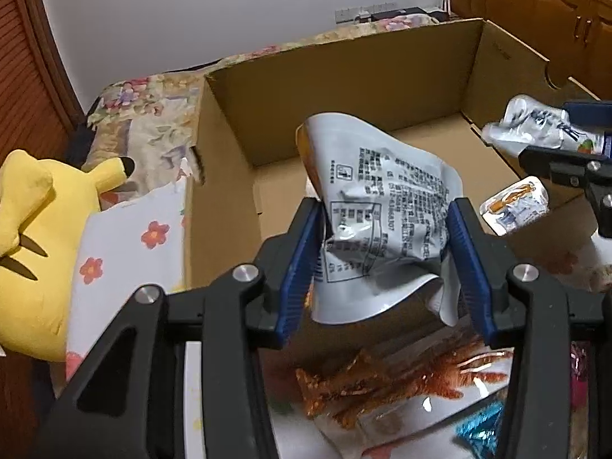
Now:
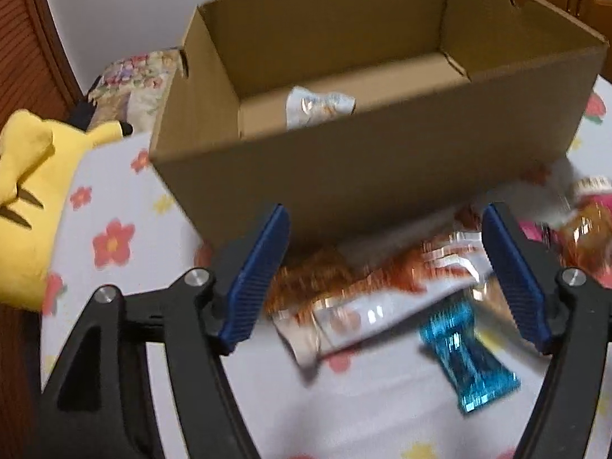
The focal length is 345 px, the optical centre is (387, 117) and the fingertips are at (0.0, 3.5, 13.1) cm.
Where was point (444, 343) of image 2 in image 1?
[479, 440]
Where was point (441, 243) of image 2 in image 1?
[476, 350]
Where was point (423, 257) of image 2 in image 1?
[459, 366]
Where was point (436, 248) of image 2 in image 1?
[471, 356]
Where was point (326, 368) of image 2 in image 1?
out of view
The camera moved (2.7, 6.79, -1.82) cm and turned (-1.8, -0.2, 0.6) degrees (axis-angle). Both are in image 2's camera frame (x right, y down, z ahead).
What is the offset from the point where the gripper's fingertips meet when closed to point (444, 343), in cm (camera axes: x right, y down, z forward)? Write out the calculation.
Same point in image 1: (479, 440)
Lens distortion: too large to triangulate
Depth ~ 16.4 cm
Right of the camera ~ 3.3 cm
Down from the camera ~ 12.9 cm
Offset = (right, down, depth) - fingertips = (3.3, 12.9, 16.4) - (0.0, 3.5, 13.1) = (3.3, 9.4, 3.3) cm
Is that point where the fingertips would close? no
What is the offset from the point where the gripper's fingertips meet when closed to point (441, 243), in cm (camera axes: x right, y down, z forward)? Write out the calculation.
Same point in image 1: (476, 350)
Lens distortion: too large to triangulate
Depth ~ 21.2 cm
Right of the camera ~ 3.5 cm
Down from the camera ~ 8.2 cm
Offset = (right, down, depth) - fingertips = (3.5, 8.2, 21.2) - (0.0, 3.5, 13.1) = (3.5, 4.7, 8.1) cm
Is that point where the fingertips would close? no
